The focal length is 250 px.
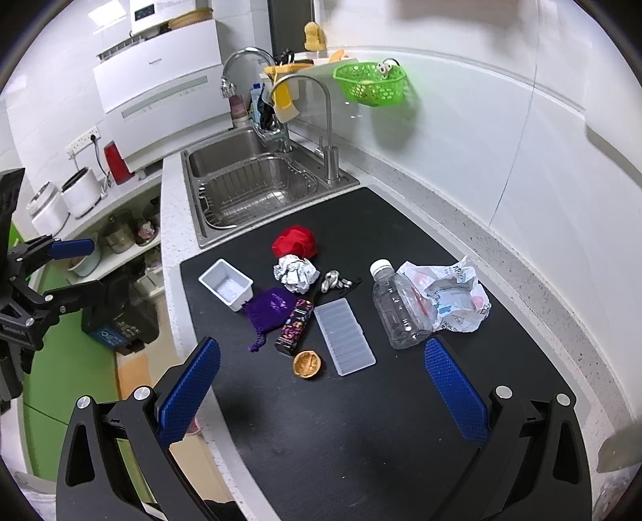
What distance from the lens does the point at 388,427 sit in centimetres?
24.4

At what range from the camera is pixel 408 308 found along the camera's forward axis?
0.30 metres

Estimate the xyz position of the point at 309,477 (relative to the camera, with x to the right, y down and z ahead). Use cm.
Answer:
(-1.6, 23.6, 20.8)

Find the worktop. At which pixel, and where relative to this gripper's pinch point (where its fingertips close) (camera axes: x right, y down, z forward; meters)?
(361,441), offset (0.043, 0.162, 0.106)

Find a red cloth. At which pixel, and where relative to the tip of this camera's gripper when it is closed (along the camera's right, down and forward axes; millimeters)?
(295, 241), offset (-45, -84, 251)

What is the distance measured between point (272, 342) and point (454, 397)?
281 millimetres

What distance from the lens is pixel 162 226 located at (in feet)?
1.72

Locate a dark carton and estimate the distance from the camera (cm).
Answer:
(295, 325), 31.8 cm

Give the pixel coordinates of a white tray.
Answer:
[226,284]

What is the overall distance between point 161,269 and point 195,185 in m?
0.86

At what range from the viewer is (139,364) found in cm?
108.6

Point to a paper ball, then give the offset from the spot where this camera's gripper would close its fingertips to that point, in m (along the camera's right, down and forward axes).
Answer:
[295,273], offset (-0.041, -0.034, 0.216)

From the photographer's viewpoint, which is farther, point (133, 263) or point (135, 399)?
point (133, 263)

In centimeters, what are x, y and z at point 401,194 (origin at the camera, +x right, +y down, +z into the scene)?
(17.8, -17.8, 52.7)

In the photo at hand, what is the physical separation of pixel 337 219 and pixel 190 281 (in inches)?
12.13

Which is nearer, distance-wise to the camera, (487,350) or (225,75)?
(487,350)

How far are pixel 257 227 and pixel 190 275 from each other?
16.5 cm

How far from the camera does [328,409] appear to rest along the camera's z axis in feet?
0.87

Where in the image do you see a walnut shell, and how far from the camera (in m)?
[308, 364], 0.301 m

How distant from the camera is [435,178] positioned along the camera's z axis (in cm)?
43.0

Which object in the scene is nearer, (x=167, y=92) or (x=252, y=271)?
(x=252, y=271)

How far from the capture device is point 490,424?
53mm

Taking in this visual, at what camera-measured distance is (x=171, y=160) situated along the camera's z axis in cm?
82.9
